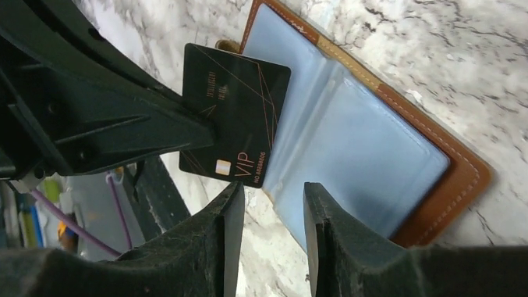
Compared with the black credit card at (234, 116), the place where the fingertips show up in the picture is lower.
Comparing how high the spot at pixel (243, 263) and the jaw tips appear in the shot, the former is lower.
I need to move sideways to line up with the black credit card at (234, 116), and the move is 2.3 cm to the left.
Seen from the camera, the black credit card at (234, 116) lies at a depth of 18.7 cm.
